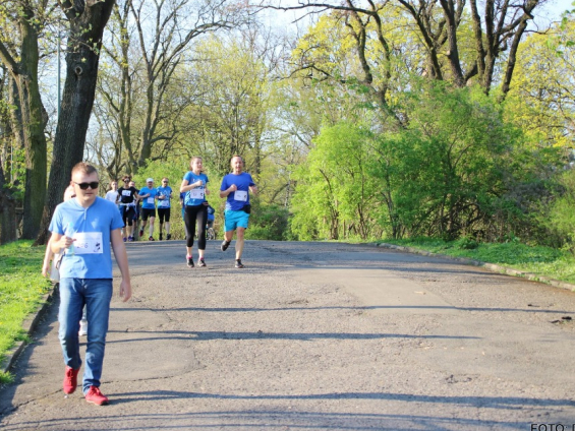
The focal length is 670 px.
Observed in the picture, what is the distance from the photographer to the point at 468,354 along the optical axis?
6.60 metres

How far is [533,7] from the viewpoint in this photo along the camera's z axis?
25080mm

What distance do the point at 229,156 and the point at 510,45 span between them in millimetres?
21059

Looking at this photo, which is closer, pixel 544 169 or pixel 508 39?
pixel 544 169

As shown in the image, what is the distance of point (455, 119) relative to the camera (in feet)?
61.0

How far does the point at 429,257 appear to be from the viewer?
15820 millimetres

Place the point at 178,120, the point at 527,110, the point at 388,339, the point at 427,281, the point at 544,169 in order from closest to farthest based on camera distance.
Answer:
1. the point at 388,339
2. the point at 427,281
3. the point at 544,169
4. the point at 527,110
5. the point at 178,120

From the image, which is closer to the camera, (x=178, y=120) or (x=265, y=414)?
(x=265, y=414)

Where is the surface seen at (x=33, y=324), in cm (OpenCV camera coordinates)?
(-308, 132, 803)

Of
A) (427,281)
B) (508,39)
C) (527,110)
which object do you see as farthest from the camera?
(527,110)

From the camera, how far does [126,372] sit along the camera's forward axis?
6115mm

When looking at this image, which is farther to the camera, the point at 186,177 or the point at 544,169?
the point at 544,169

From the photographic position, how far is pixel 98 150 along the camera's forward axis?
5326 cm

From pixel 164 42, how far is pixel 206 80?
4631mm

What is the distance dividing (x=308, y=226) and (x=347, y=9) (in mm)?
8388

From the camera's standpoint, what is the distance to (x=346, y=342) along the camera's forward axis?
23.5 ft

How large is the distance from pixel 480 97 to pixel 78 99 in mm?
11444

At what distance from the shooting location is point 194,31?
3579cm

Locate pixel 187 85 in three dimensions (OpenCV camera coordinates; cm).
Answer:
(-612, -796, 4111)

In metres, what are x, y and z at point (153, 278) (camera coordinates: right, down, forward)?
(-2.35, 1.09, 11.67)

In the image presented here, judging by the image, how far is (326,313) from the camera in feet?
28.4

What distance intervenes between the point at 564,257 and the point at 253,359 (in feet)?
29.9

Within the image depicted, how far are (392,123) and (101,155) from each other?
36.4 m
